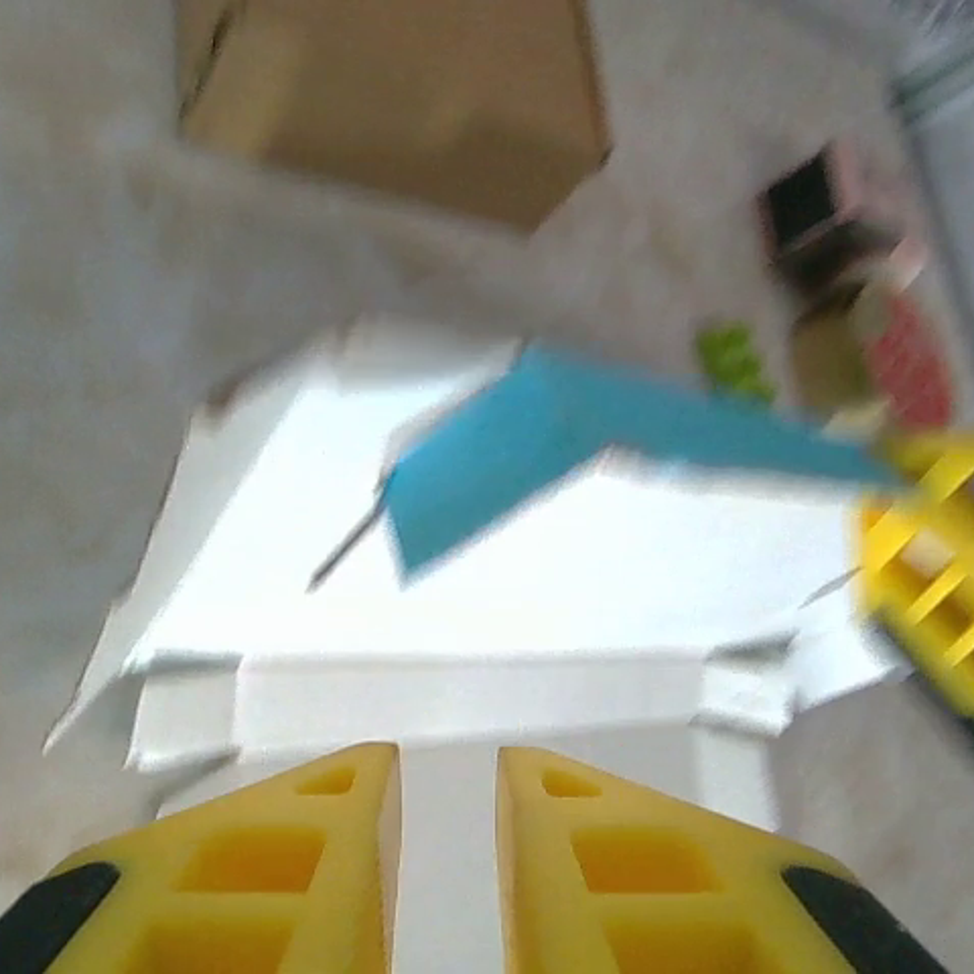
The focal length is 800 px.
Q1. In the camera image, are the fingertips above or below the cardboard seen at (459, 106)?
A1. In the camera image, the fingertips are below the cardboard seen at (459, 106).

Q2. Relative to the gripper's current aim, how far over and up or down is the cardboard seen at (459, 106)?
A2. Move 0.003 m right and 0.072 m up.

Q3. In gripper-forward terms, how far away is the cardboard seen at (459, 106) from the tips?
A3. 0.227 m ahead.

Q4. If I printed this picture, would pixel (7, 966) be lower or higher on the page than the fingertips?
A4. Pixel (7, 966) is lower in the picture.

